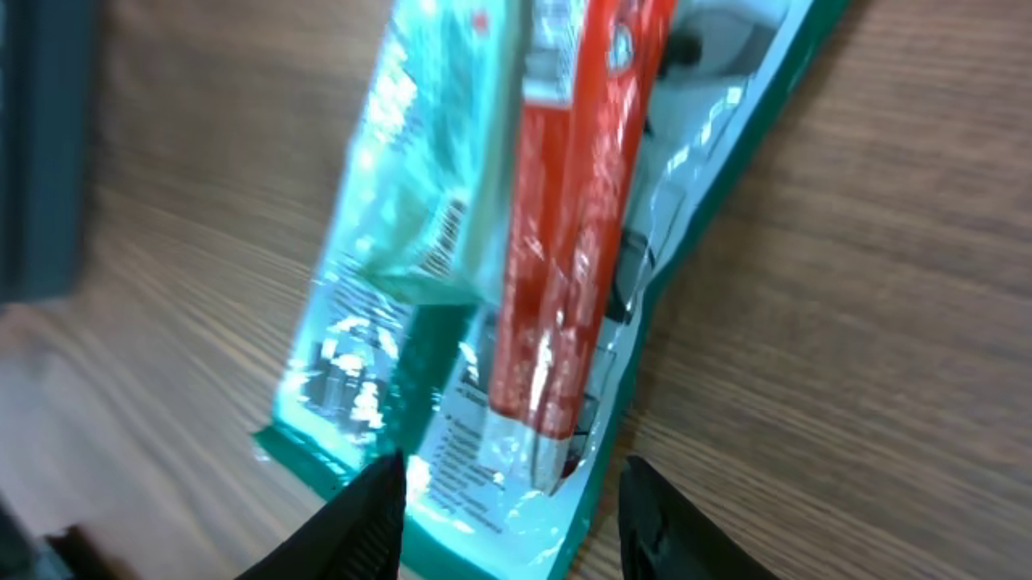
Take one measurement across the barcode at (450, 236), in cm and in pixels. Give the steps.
Real size ~ 2.2 cm
Edges: (434, 274), (464, 205)
Apparent size = sqrt((464 - 434)**2 + (274 - 205)**2) = 75 px
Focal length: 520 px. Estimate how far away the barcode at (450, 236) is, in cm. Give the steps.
Depth = focal length * real size / apparent size = 520 * 2.2 / 75 = 15.3 cm
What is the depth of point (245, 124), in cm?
24.9
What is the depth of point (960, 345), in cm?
12.1
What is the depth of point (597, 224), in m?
0.123
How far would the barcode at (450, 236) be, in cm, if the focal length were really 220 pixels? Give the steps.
Depth = focal length * real size / apparent size = 220 * 2.2 / 75 = 6.5 cm
